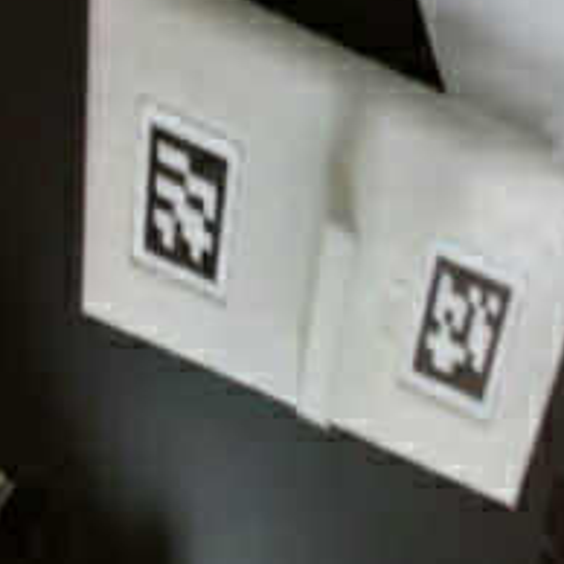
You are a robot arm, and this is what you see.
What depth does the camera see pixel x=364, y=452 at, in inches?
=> It's roughly 5.9in from the lens.
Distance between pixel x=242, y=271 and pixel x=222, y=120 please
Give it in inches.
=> Approximately 0.9in.
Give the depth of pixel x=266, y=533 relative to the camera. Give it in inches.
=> The depth is 6.3in.
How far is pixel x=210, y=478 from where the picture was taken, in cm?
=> It's 15.5cm away.
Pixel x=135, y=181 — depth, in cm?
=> I'd say 11.8cm.
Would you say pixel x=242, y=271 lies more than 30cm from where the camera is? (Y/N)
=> N
